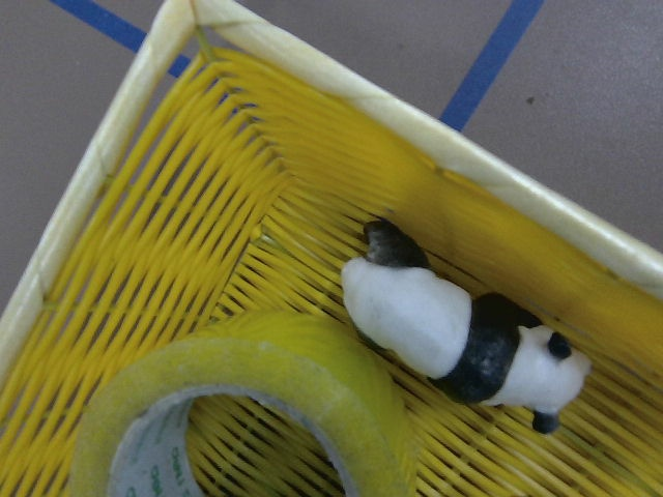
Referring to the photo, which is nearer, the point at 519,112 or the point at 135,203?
the point at 135,203

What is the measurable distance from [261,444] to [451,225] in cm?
11.8

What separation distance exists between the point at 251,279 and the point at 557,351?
116 millimetres

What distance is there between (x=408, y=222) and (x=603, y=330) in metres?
0.072

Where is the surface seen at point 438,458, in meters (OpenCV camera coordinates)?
(0.042, 0.082, 0.185)

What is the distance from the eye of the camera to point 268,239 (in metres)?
0.196

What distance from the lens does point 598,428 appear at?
17.0 cm

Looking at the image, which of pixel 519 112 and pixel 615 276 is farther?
pixel 519 112

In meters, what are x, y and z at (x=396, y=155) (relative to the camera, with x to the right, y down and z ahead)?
(0.019, -0.026, 0.138)

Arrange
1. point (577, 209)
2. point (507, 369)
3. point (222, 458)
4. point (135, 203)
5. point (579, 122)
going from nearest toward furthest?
1. point (577, 209)
2. point (507, 369)
3. point (135, 203)
4. point (579, 122)
5. point (222, 458)

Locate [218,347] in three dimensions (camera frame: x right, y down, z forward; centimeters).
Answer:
(-3.3, 3.0, 14.0)

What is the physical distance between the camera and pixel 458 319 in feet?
0.461

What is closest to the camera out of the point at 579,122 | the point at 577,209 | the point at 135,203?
the point at 577,209

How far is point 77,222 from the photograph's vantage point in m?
0.148

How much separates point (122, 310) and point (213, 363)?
5.2 cm

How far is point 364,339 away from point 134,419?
0.082 metres

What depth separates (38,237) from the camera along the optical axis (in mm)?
226

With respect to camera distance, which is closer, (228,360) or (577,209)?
(577,209)

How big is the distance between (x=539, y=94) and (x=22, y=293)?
0.192 metres

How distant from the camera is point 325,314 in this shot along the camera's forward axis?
7.49 inches

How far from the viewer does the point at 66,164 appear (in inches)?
8.77

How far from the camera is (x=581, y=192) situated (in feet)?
0.584

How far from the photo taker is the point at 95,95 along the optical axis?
219mm
